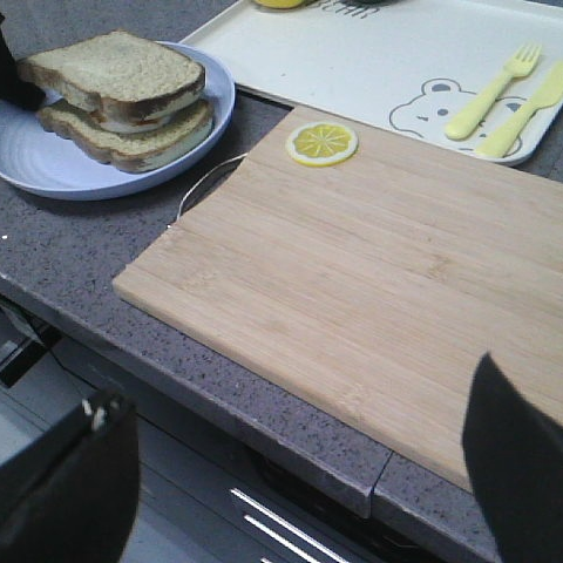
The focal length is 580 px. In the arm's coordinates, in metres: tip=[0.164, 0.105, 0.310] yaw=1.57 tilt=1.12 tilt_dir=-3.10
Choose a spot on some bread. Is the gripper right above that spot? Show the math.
Bread: pixel (138, 151)
Going straight down, the gripper lands: below the picture
Error right in the picture: about -0.141 m
Error up in the picture: about 0.342 m
Picture right, in the arm's axes = (cos(yaw), sin(yaw)) = (cos(1.57), sin(1.57)) = (0.001, 1.000)
Picture up, in the arm's axes = (-sin(yaw), cos(yaw)) = (-1.000, 0.001)
Move = error right * picture right + error up * picture up = -0.141 * (0.001, 1.000) + 0.342 * (-1.000, 0.001) = (-0.342, -0.141) m
Goal = tip + move = (0.164, 0.105) + (-0.342, -0.141) = (-0.178, -0.036) m
Length of the move = sqrt((-0.342)^2 + (-0.141)^2) = 0.370 m
Lined up (within 0.02 m)? 0.370 >= 0.02, so no
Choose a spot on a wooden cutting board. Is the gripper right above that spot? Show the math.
Wooden cutting board: pixel (360, 280)
Going straight down, the gripper lands: below the picture
Error right in the picture: about 0.029 m
Error up in the picture: about 0.198 m
Picture right, in the arm's axes = (cos(yaw), sin(yaw)) = (cos(1.57), sin(1.57)) = (0.001, 1.000)
Picture up, in the arm's axes = (-sin(yaw), cos(yaw)) = (-1.000, 0.001)
Move = error right * picture right + error up * picture up = 0.029 * (0.001, 1.000) + 0.198 * (-1.000, 0.001) = (-0.198, 0.029) m
Goal = tip + move = (0.164, 0.105) + (-0.198, 0.029) = (-0.034, 0.134) m
Length of the move = sqrt((-0.198)^2 + 0.029^2) = 0.200 m
Lined up (within 0.02 m)? 0.200 >= 0.02, so no
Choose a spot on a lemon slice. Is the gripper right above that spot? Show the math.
Lemon slice: pixel (318, 143)
Going straight down, the gripper lands: below the picture
Error right in the picture: about 0.007 m
Error up in the picture: about 0.342 m
Picture right, in the arm's axes = (cos(yaw), sin(yaw)) = (cos(1.57), sin(1.57)) = (0.001, 1.000)
Picture up, in the arm's axes = (-sin(yaw), cos(yaw)) = (-1.000, 0.001)
Move = error right * picture right + error up * picture up = 0.007 * (0.001, 1.000) + 0.342 * (-1.000, 0.001) = (-0.342, 0.007) m
Goal = tip + move = (0.164, 0.105) + (-0.342, 0.007) = (-0.178, 0.112) m
Length of the move = sqrt((-0.342)^2 + 0.007^2) = 0.342 m
Lined up (within 0.02 m)? 0.342 >= 0.02, so no
